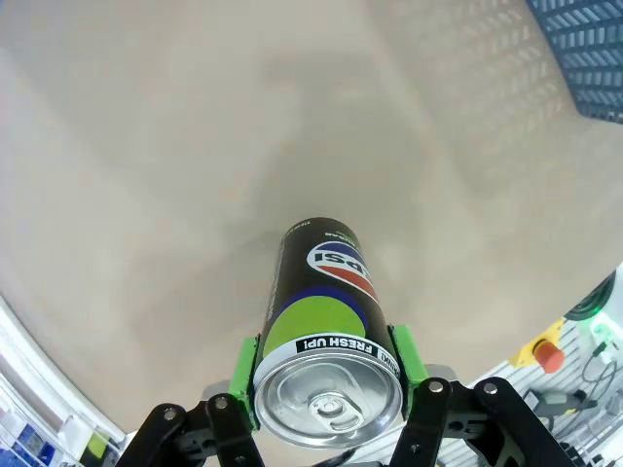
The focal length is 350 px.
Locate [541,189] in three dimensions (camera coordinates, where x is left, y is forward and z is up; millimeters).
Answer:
(-199, 267, 55)

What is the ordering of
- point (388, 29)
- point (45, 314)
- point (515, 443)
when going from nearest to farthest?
point (515, 443) < point (388, 29) < point (45, 314)

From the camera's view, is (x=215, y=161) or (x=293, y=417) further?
(x=215, y=161)

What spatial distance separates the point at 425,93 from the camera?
235 mm

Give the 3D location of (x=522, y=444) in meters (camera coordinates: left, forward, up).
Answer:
(-0.057, 0.077, -0.054)

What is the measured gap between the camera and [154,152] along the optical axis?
9.22 inches

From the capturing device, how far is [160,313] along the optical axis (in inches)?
10.95

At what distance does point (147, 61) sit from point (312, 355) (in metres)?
0.235

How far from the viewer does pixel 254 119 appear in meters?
0.233

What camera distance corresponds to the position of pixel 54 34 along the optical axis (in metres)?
0.189

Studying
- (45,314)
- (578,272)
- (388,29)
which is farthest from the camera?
(578,272)

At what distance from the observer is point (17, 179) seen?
225mm

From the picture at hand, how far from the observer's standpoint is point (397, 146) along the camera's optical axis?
0.812 feet

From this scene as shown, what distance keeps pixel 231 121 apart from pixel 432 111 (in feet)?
0.485

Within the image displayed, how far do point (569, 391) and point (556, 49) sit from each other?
656mm

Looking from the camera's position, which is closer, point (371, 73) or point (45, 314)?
point (371, 73)

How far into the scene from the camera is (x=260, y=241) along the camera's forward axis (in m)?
0.264

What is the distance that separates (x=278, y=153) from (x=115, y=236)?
148 mm

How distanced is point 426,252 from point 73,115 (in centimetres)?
30.8

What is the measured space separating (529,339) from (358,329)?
0.297 metres

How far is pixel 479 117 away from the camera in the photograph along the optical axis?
0.243m

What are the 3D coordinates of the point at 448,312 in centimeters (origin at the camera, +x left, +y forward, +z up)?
(-11.7, 30.0, -5.5)

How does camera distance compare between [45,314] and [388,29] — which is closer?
[388,29]
